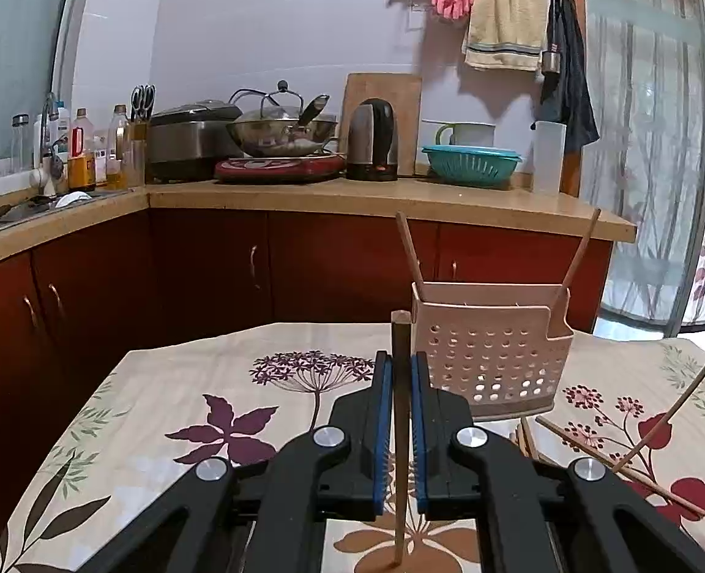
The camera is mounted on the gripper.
does the tan counter near [378, 194] sit further than 50 cm away from the lens -> Yes.
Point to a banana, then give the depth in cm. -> Not found.
